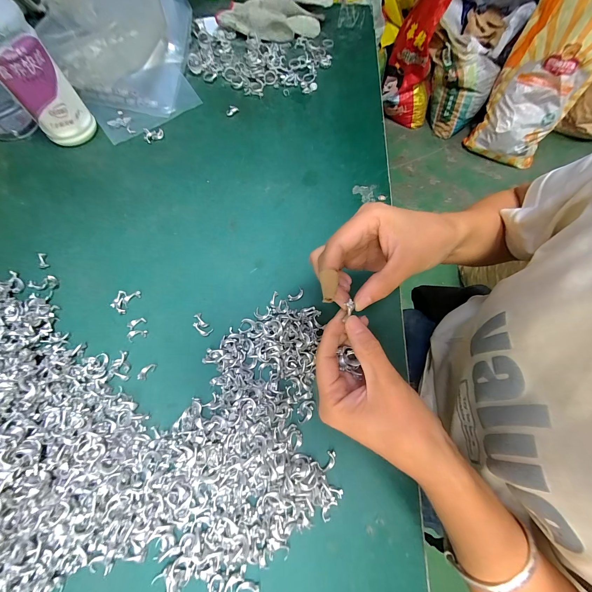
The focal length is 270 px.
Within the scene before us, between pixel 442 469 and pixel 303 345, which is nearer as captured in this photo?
pixel 442 469

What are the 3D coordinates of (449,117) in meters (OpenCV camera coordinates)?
(0.825, -0.958, 1.429)

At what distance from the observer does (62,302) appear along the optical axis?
0.299 m

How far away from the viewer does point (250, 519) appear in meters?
0.227

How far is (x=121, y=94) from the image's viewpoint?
1.328 ft

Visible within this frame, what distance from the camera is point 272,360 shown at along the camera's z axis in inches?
10.97

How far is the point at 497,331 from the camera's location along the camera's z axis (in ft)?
0.724

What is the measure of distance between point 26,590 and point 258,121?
56.5 centimetres

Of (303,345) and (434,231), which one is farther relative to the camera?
(303,345)

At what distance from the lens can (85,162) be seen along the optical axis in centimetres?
37.2

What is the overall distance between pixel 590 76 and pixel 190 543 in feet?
6.412

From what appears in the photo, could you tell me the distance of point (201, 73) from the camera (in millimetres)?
449

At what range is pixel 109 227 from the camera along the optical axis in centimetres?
33.6

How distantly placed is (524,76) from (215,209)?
1637mm

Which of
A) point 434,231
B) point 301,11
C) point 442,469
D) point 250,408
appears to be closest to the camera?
point 442,469

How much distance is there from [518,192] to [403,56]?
1379 mm

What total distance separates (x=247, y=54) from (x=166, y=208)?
1.096 feet

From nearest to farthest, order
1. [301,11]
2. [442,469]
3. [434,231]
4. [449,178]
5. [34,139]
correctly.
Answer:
1. [442,469]
2. [434,231]
3. [34,139]
4. [301,11]
5. [449,178]

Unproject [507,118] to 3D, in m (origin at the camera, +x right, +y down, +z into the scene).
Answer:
(1.015, -0.852, 1.276)

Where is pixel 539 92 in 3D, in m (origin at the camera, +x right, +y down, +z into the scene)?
(1.085, -0.906, 1.184)

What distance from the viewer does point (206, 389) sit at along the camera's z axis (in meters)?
0.273

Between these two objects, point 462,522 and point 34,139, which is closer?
point 462,522

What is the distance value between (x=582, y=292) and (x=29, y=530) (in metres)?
0.452
